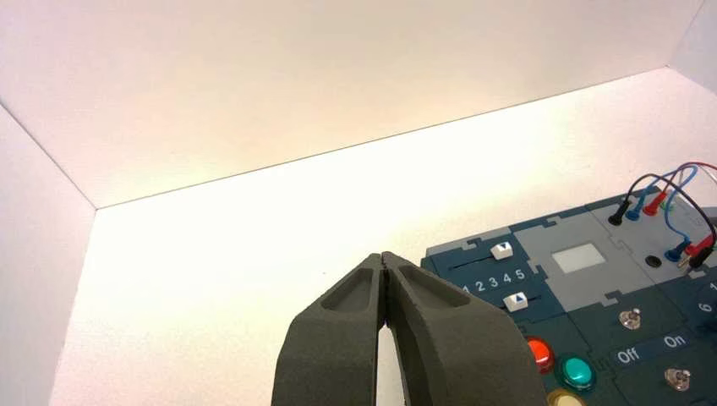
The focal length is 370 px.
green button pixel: 577,370
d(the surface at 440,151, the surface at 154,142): 0.458 meters
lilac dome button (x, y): Not in this picture
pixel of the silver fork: Not found
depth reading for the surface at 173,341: 0.452 meters
